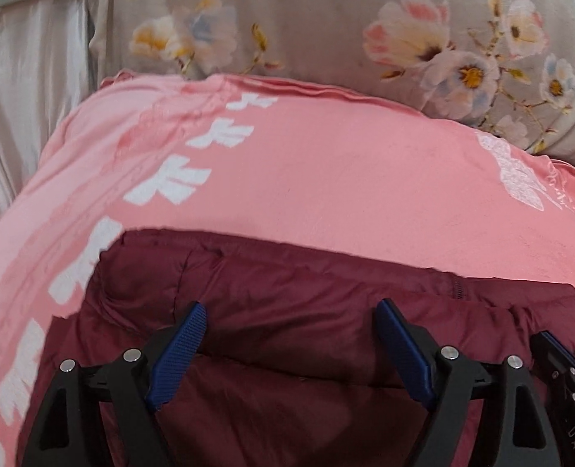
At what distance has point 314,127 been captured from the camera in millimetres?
415

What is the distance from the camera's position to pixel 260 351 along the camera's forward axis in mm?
105

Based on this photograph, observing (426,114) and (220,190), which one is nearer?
(220,190)

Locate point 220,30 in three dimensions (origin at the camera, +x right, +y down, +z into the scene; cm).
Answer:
(-15.0, -45.1, 41.8)

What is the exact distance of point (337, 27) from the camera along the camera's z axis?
0.37 meters

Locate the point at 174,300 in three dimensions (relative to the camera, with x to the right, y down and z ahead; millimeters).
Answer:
(-56, 33, 114)

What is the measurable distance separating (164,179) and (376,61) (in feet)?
1.52

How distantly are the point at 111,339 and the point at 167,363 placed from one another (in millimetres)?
67

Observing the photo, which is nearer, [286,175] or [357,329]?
[357,329]

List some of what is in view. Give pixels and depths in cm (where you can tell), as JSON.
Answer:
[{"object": "dark red puffer jacket", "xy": [289, 294], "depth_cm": 11.3}, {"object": "grey floral bedcover", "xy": [330, 25], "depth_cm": 37.2}, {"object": "pink blanket", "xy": [330, 170], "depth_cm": 32.8}, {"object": "pale curtain", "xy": [12, 108]}]

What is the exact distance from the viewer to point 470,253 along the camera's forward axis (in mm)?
223

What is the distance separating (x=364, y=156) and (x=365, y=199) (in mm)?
105

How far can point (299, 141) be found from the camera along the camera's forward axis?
38.1 cm

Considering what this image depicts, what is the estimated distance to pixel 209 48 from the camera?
46.1 centimetres

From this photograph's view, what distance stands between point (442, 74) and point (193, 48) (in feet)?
1.88

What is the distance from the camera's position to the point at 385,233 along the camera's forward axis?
9.77 inches

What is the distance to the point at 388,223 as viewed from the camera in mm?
259
